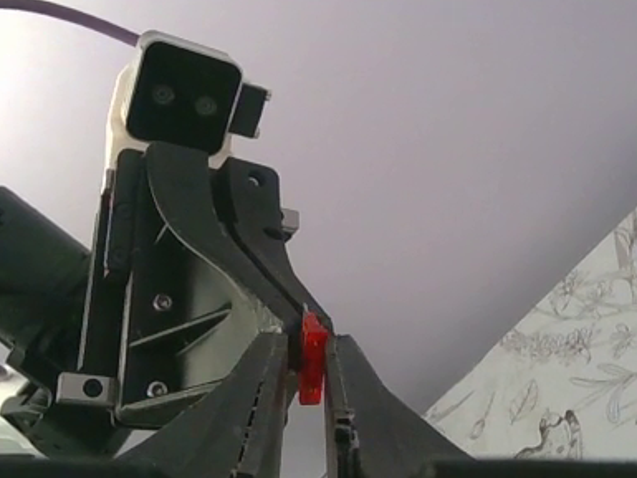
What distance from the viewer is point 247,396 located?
0.330ft

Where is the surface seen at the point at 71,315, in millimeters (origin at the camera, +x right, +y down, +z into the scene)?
(-111, 34, 288)

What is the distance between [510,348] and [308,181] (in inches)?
11.11

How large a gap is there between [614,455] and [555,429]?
0.077 metres

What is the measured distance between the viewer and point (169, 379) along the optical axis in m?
0.207

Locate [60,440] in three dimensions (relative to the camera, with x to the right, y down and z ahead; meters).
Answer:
(-0.131, 0.102, 0.323)

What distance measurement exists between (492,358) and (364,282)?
0.164m

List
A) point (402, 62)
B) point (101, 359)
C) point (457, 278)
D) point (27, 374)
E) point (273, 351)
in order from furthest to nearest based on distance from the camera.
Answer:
point (457, 278)
point (402, 62)
point (27, 374)
point (101, 359)
point (273, 351)

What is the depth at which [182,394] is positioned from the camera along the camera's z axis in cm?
18.9

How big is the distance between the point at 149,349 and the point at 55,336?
0.345ft

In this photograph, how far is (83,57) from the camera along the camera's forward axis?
2.208 feet

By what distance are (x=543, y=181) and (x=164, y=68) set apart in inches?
21.13

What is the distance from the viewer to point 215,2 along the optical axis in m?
0.659

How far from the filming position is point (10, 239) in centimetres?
28.4

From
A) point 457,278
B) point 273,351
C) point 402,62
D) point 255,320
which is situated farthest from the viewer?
point 457,278

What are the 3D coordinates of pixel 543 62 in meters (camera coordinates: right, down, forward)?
(0.228, -0.179, 0.668)

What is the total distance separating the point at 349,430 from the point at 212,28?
2.083ft

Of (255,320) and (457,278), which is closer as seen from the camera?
(255,320)

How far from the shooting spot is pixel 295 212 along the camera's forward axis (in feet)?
0.931

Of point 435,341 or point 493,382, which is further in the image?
point 435,341

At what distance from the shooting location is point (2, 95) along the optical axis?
68.4cm

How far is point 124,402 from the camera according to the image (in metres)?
0.200

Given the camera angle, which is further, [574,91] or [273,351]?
[574,91]
